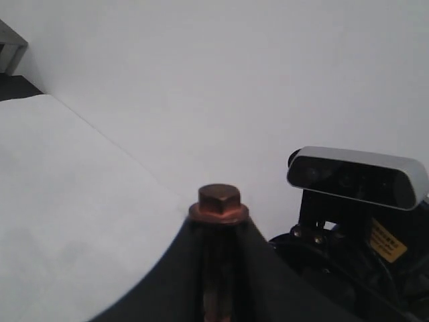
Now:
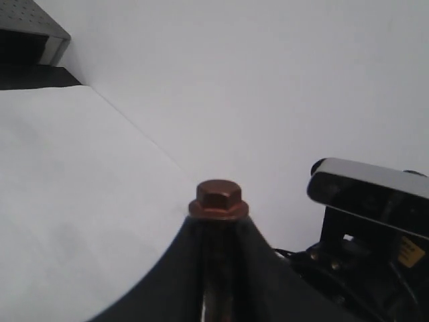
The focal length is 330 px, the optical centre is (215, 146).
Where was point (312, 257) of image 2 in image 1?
moved
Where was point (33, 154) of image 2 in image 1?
[5, 174]
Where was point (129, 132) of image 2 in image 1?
[96, 140]
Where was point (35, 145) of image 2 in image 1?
[5, 164]
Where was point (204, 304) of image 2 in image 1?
moved
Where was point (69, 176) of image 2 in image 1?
[43, 193]
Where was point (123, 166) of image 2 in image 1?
[95, 177]
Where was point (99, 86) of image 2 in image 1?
[61, 94]
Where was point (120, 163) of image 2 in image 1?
[92, 174]
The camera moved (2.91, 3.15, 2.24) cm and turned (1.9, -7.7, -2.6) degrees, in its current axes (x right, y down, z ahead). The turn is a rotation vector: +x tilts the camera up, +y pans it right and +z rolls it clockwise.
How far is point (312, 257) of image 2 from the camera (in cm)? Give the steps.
Match in image 1: it moved, so can't triangulate
Depth by eye ≈ 18.4 cm
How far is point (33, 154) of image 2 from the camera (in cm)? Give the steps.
Match in image 1: (5, 174)
Lens distortion: small
With the camera's turn undone = (5, 174) rotated by (-1.9, 7.7, 2.6) degrees = (61, 175)
Disparity in x = 61 − 33 = 28 px
Pixels from centre = 61 − 215 = -154 px
Depth = (focal length × move right − pixels from centre × move ahead) / disparity = (330 × 2.91 − (-154) × 2.24) / 28 = (960.3 − (-344.96)) / 28 = 1305.26 / 28 = 46.6 cm
